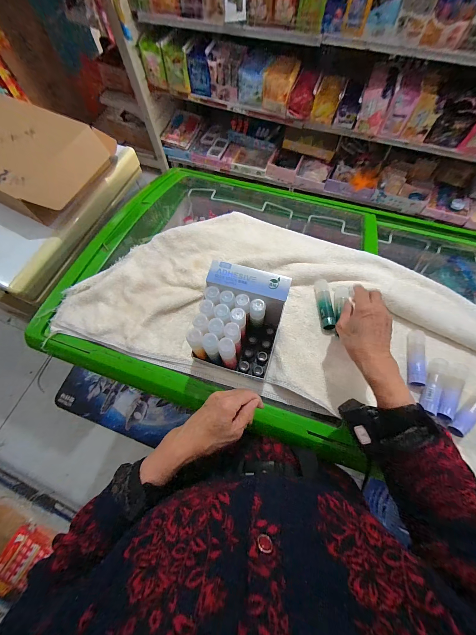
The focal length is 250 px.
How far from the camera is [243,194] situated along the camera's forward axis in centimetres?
70.9

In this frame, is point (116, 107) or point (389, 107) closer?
point (389, 107)

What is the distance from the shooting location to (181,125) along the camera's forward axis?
1.725 m

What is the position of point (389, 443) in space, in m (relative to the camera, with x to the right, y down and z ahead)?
(0.183, 0.153, 0.296)

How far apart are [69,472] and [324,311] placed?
4.589 feet

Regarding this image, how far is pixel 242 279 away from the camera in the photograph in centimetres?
36.8

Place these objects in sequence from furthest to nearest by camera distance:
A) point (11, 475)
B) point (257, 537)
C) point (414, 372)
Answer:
point (11, 475) → point (414, 372) → point (257, 537)

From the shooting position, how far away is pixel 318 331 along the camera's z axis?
44.6 centimetres

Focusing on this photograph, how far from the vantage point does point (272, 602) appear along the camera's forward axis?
0.511 feet

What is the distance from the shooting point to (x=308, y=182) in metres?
1.611

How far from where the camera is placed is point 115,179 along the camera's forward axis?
0.708m

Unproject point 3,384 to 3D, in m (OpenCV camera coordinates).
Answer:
(-1.277, 0.365, 1.338)

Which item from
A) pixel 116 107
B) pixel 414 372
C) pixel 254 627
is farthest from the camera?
pixel 116 107

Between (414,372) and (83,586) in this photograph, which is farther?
(414,372)

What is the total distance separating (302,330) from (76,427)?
1360 millimetres

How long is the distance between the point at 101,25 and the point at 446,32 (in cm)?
147.2

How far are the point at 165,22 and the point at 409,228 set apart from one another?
1524 mm

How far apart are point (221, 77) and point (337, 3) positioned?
573 millimetres

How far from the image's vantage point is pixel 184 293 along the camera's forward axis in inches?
18.49

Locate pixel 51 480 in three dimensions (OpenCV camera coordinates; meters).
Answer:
(-0.857, 0.747, 1.125)

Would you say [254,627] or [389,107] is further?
[389,107]

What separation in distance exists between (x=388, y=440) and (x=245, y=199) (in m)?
0.664

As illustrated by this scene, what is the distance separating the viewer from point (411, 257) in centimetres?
68.4
